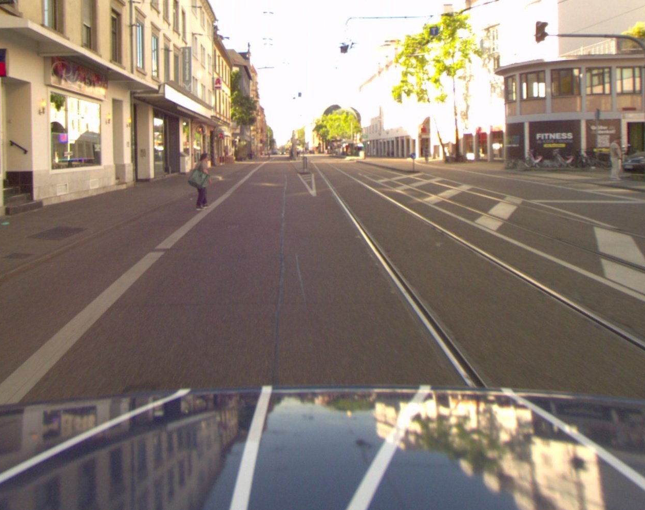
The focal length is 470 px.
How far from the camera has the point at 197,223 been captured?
10.8m

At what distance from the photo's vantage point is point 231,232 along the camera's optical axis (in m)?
9.68

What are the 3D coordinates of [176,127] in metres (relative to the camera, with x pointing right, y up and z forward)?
(-8.75, 7.41, 26.03)

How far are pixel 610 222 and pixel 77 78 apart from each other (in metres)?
14.1

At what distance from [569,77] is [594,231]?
26559mm

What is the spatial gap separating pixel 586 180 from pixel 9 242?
24.4m

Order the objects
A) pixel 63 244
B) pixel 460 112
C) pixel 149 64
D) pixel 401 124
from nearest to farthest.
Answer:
pixel 63 244, pixel 149 64, pixel 460 112, pixel 401 124

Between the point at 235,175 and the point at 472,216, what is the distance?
19642mm

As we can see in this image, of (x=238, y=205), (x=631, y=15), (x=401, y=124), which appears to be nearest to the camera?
(x=238, y=205)

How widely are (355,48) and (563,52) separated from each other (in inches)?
927

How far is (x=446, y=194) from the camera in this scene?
17.8 metres

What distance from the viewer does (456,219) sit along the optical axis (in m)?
11.8

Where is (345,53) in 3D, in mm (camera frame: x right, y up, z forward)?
(888, 8044, 17874)

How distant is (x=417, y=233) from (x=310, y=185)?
12.9 m

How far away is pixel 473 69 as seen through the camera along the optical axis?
155 feet

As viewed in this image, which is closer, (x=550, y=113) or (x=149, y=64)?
(x=149, y=64)

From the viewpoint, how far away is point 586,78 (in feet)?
91.1

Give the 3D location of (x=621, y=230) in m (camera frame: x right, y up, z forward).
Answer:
(5.96, 0.61, 10.43)

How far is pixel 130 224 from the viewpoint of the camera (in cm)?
1056

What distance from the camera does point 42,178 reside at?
431 inches

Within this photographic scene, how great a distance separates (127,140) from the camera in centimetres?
1705

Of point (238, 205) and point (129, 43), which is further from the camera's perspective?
point (129, 43)

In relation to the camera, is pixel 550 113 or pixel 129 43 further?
pixel 550 113
